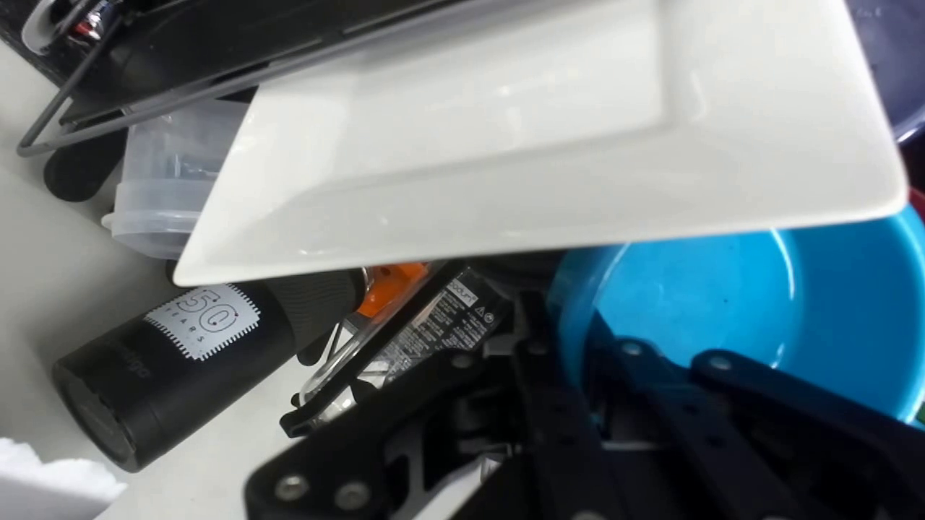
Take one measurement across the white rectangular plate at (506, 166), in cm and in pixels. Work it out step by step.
Physical size ≈ 18.4 cm
Opposite edges: (229, 153), (874, 90)
Size in the image = √((874 − 229)² + (153 − 90)²) = 648 px
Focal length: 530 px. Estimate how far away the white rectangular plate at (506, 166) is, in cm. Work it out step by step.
Depth = focal length × physical size / size in the image = 530 × 18.4 / 648 = 15.0 cm
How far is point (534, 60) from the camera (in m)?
0.159
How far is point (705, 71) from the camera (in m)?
0.127
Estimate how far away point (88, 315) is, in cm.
32.3
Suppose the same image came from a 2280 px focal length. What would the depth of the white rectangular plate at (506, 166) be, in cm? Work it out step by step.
Depth = focal length × physical size / size in the image = 2280 × 18.4 / 648 = 64.7 cm
